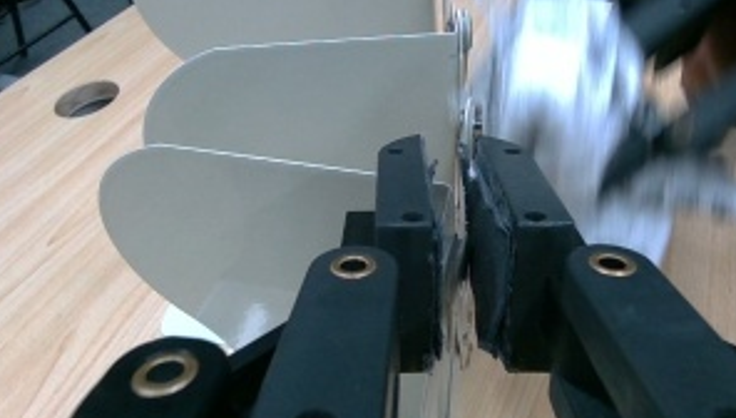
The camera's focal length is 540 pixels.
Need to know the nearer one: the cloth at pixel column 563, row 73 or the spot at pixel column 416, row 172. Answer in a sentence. That's the spot at pixel column 416, row 172.
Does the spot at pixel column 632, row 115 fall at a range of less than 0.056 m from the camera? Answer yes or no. no
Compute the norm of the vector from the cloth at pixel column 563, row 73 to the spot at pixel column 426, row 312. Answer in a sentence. I'd say 0.077 m.
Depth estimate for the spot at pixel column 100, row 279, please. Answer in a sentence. The depth is 0.311 m.
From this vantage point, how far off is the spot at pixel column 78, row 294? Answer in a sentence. I'd say 0.306 m.
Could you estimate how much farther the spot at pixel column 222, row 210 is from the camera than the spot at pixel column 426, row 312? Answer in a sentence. The spot at pixel column 222, row 210 is farther by 0.055 m.
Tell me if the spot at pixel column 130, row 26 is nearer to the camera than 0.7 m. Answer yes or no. yes
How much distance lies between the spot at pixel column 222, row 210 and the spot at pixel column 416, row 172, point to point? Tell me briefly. Approximately 0.061 m.
